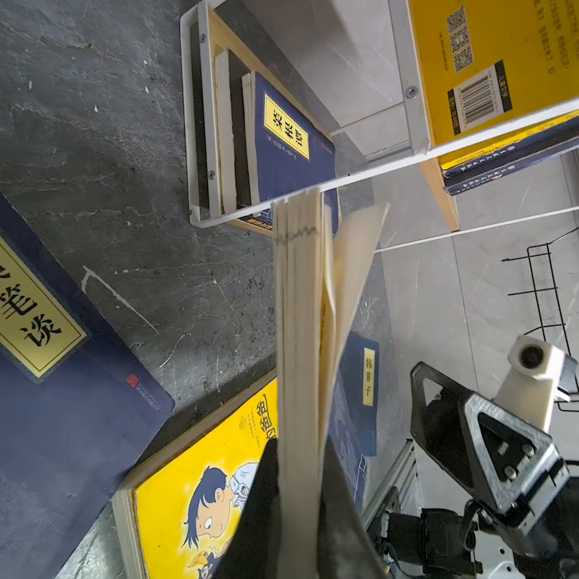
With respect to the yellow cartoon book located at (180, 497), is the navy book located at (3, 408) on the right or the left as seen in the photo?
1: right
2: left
2
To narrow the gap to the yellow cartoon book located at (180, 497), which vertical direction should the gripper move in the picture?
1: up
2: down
2
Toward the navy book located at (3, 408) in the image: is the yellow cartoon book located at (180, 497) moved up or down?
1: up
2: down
1
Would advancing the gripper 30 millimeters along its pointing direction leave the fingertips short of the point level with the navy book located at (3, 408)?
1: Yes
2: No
1
